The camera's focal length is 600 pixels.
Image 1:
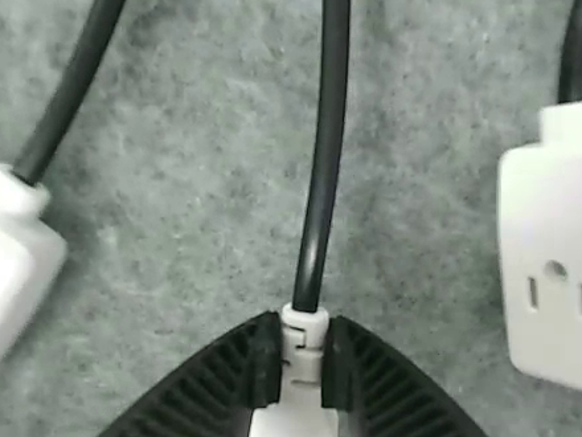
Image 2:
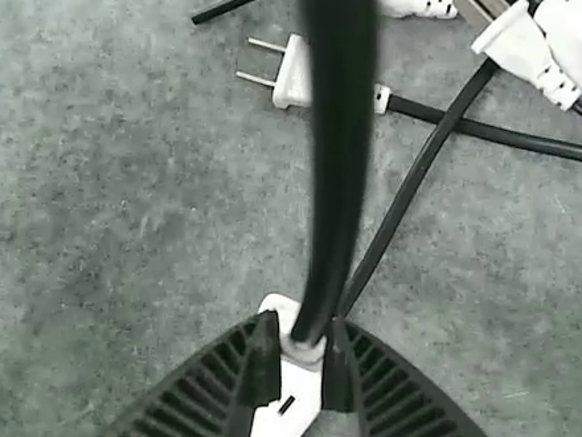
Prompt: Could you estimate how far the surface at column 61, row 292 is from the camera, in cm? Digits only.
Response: 20.8

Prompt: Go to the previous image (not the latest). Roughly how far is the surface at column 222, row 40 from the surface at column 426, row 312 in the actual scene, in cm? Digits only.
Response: 7.9

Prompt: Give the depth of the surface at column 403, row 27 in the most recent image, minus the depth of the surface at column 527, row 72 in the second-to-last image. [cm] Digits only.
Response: 7.6

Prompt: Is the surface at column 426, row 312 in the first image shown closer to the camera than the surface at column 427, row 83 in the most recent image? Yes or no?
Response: Yes.

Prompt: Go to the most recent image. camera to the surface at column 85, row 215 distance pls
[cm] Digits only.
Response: 21.0

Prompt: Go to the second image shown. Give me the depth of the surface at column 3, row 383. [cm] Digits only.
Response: 20.6

